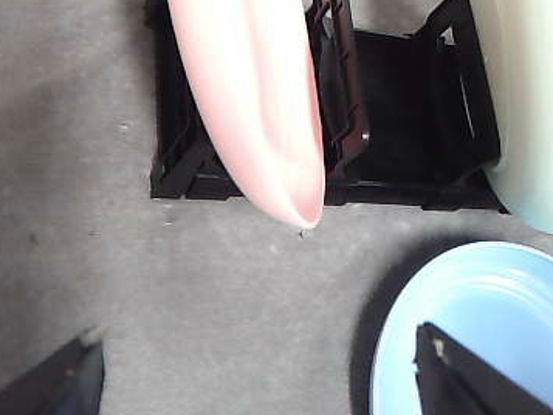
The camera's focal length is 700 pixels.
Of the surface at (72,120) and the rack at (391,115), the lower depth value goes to the surface at (72,120).
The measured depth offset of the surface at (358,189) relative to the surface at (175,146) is seven centimetres.
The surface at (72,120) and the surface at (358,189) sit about sixteen centimetres from each other.
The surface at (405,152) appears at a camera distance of forty-three centimetres.
